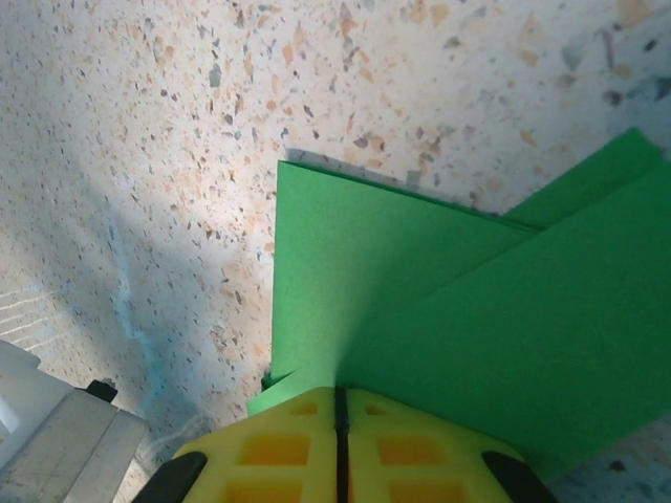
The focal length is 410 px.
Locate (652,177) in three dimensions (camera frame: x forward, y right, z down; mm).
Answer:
(48, 37, -9)

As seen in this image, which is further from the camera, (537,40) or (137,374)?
(137,374)

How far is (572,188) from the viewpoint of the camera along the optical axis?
5.4cm

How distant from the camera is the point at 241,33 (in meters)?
0.084

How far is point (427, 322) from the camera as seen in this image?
7.2 centimetres

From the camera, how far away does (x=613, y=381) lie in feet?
0.185

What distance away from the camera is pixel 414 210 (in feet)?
0.223

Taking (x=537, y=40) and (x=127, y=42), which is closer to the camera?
(x=537, y=40)

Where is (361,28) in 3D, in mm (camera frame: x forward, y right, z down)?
(67, 4, -37)

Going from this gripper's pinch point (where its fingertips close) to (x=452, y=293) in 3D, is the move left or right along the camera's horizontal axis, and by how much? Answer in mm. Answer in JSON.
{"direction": "right", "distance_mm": 18}

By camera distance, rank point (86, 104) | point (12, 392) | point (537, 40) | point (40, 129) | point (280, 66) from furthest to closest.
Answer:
point (40, 129)
point (86, 104)
point (12, 392)
point (280, 66)
point (537, 40)

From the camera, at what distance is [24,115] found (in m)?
0.173

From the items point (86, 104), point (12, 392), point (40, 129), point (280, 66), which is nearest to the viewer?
point (280, 66)

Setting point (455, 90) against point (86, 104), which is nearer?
point (455, 90)

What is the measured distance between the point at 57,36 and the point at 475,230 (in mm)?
152

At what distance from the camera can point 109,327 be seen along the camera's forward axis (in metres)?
0.178

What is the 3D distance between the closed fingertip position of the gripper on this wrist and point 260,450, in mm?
26

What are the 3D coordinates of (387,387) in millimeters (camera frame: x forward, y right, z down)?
(82, 10, 26)

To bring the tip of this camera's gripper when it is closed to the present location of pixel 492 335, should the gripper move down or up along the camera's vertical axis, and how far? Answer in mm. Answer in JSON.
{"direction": "up", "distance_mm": 22}

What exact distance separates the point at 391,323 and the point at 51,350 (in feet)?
0.863

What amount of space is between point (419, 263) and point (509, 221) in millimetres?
16

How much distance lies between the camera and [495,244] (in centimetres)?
6.1

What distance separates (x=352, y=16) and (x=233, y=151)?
41 millimetres

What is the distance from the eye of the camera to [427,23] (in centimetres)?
6.0

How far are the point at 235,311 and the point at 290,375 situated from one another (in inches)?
0.97

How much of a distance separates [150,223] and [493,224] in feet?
0.352

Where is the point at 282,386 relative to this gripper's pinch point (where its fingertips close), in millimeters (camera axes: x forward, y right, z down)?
(11, -15, -1)
